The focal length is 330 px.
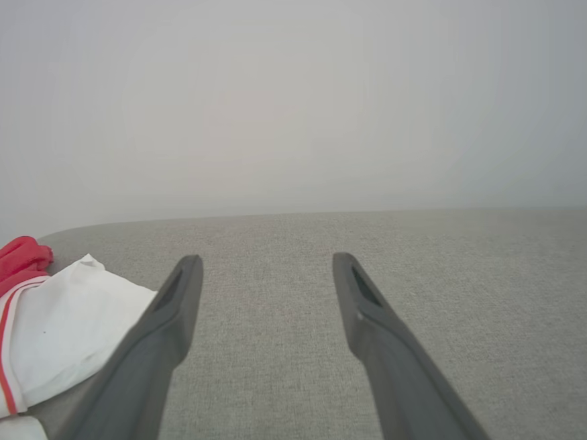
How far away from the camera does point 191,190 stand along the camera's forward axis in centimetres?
57.4

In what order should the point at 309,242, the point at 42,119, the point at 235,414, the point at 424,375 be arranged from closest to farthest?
the point at 424,375 → the point at 235,414 → the point at 309,242 → the point at 42,119

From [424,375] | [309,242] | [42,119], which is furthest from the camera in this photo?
[42,119]

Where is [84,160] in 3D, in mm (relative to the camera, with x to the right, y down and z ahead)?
(-347, -98, 523)

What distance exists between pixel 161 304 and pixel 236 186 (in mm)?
509

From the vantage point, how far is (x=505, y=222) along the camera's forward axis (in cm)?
40.5

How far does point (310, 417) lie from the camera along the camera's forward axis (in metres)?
0.20

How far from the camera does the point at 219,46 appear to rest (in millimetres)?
454

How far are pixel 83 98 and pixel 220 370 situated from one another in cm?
45.6

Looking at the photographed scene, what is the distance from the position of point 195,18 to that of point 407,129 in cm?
36.9

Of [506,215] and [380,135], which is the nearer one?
[506,215]

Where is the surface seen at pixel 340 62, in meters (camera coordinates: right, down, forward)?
(0.069, -0.235, 0.490)

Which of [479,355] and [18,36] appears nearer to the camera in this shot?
[479,355]

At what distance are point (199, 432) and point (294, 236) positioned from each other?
22.0cm

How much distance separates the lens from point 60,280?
277 millimetres

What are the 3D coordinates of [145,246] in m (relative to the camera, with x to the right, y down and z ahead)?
(-0.171, 0.031, 0.373)

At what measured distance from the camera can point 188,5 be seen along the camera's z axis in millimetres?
420

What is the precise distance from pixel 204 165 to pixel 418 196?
39.3cm

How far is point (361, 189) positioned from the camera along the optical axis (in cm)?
61.1

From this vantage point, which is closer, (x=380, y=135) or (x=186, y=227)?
(x=186, y=227)

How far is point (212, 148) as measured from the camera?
539mm

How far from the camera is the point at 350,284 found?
0.298 ft

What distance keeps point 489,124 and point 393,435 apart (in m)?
0.63
